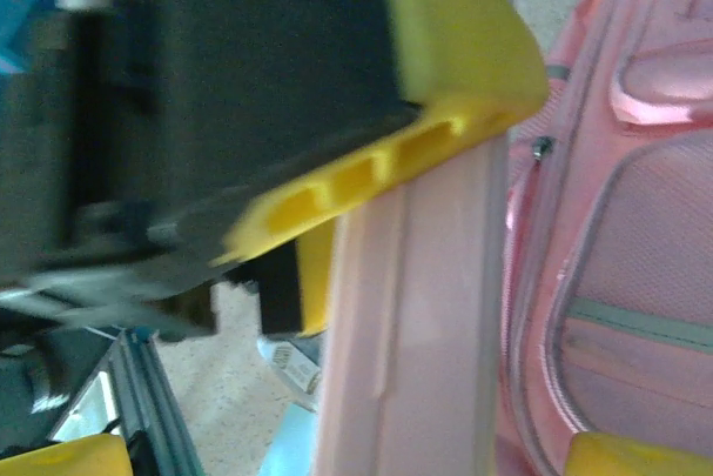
Q1. which direction in depth does the pencil case at pixel (412, 388) travel to get to the backpack at pixel (631, 235): farther from the camera or closer to it?
A1. farther

Q2. To be placed on the pencil case at pixel (412, 388), does the backpack at pixel (631, 235) have to go down or up in the frame?
A2. down

Q3. Gripper needs clearance from the backpack at pixel (631, 235). Right or left?
A3. left

Q4. As the image shows it, is the backpack at pixel (631, 235) left or right of the pencil case at pixel (412, 388)?
A4. right

